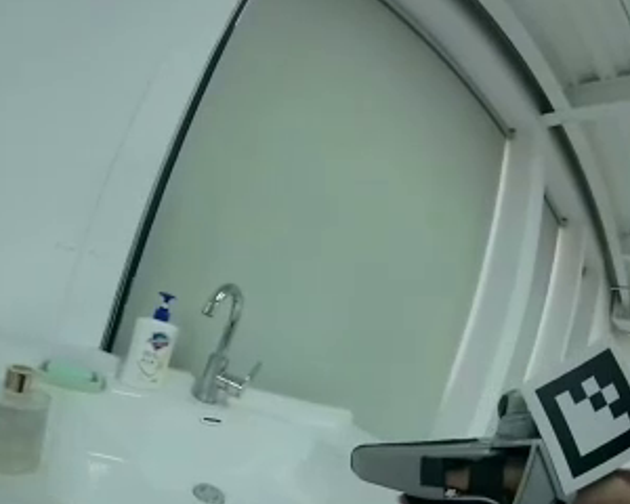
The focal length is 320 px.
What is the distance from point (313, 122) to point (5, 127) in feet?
2.976

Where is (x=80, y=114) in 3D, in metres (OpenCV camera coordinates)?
(-0.469, -0.335, 0.583)

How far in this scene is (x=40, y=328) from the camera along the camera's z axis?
18.79 inches

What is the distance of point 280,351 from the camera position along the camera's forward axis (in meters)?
0.986

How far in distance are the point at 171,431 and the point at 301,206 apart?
2.601 ft

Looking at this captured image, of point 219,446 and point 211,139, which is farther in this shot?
point 211,139

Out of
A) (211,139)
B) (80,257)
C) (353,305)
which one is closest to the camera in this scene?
(80,257)

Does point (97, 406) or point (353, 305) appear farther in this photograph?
point (353, 305)

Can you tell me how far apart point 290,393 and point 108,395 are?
665mm

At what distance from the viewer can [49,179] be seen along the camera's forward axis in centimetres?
53.1

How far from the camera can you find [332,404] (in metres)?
1.102

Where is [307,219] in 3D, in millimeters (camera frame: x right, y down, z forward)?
(-23, -107, 1091)

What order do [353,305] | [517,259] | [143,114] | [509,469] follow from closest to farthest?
[509,469] → [143,114] → [353,305] → [517,259]

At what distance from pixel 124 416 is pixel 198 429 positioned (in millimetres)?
158

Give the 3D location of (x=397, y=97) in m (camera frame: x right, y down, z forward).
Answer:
(0.368, -0.671, 1.438)

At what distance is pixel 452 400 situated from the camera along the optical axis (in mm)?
1528

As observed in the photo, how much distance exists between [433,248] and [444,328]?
15.14 inches

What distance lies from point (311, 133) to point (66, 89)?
29.69 inches

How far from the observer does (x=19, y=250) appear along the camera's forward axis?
0.478 m

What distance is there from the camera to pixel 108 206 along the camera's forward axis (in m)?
0.595

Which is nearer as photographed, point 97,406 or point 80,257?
point 97,406

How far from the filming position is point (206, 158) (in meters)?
0.909

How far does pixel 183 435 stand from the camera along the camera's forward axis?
510mm
